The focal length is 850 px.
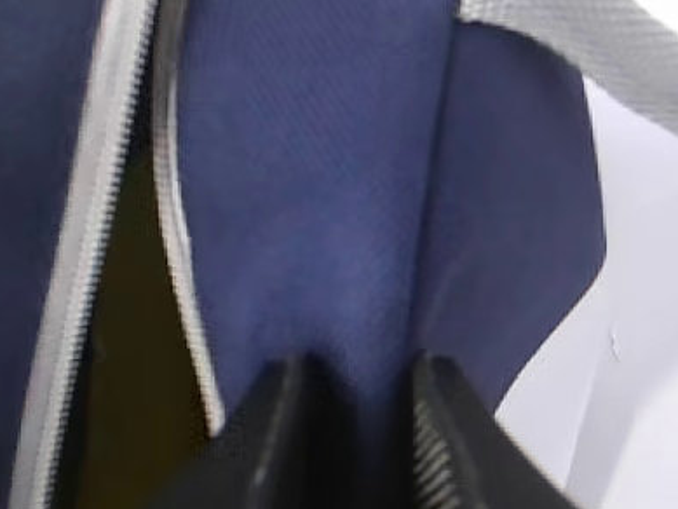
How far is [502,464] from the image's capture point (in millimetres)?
88

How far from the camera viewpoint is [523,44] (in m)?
0.14

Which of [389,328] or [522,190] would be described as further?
[522,190]

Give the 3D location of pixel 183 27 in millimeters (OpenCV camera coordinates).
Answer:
(-23, -33, 125)

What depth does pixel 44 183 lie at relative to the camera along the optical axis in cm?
13.7

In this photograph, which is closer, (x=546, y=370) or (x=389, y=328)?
(x=389, y=328)

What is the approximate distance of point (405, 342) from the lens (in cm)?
11.4

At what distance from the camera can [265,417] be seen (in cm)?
9.9

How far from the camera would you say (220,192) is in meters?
0.12

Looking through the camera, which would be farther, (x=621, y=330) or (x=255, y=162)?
(x=621, y=330)

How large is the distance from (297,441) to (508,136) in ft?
0.20

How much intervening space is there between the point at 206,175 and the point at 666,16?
0.28 metres

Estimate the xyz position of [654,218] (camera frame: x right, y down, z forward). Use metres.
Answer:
(0.118, -0.013, 0.318)

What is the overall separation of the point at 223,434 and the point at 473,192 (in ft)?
0.18

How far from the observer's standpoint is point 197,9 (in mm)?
124

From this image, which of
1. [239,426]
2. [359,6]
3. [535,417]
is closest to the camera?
[239,426]

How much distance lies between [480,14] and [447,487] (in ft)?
0.23

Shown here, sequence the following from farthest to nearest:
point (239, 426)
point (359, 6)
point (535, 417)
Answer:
point (535, 417), point (359, 6), point (239, 426)

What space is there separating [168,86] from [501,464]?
0.07 metres

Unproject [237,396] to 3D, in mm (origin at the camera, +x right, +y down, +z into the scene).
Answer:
(-15, 21, 125)

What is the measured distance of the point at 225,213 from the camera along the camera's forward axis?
0.12 metres

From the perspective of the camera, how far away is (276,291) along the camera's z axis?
12.1 centimetres
